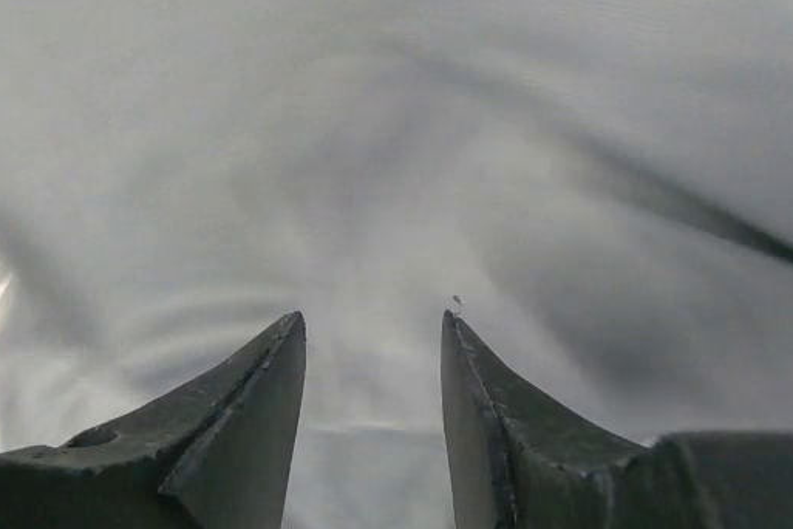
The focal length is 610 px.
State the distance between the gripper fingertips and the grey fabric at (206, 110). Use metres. Something like 0.114m.
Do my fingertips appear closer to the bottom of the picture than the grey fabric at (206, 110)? Yes.
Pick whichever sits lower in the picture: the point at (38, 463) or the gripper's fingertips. In the picture, the point at (38, 463) appears lower than the gripper's fingertips.
